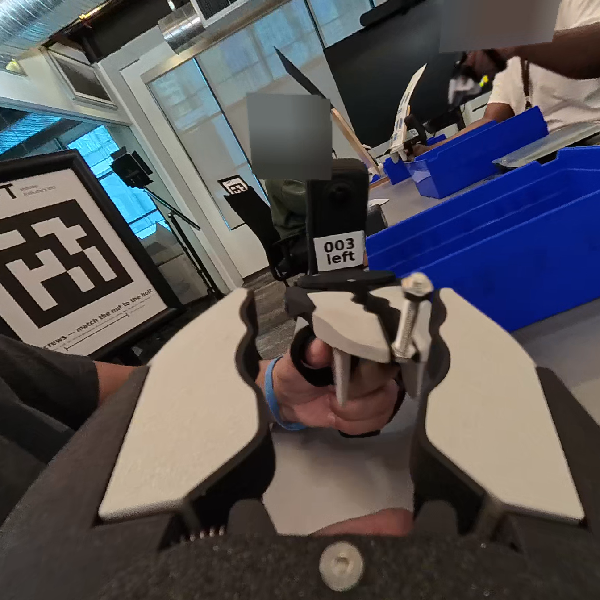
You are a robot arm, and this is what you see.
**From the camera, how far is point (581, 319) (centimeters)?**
Approx. 28.9 cm

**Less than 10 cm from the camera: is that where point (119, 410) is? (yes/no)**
Yes

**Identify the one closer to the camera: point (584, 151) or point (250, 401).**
Point (250, 401)

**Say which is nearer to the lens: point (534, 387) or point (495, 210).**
Point (534, 387)

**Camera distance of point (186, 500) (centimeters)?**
Approx. 6.2 cm

